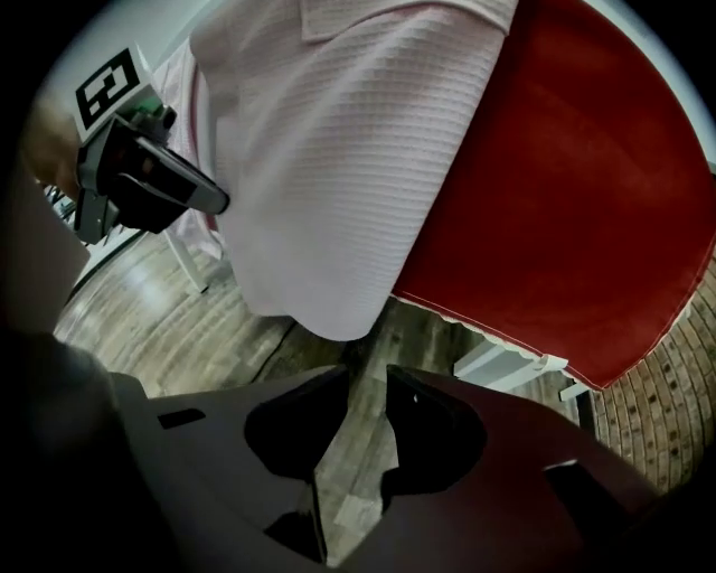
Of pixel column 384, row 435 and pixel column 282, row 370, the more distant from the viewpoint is pixel column 282, row 370.
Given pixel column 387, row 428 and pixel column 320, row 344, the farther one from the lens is pixel column 320, row 344.
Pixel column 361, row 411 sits forty-seven centimetres from the camera.
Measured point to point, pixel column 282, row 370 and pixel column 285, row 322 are twenty centimetres apart.
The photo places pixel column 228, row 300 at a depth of sixty-six centimetres.
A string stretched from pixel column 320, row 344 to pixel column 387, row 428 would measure thirty-seven centimetres.
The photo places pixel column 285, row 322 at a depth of sixty-five centimetres.
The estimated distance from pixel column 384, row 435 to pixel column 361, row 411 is eleven centimetres.
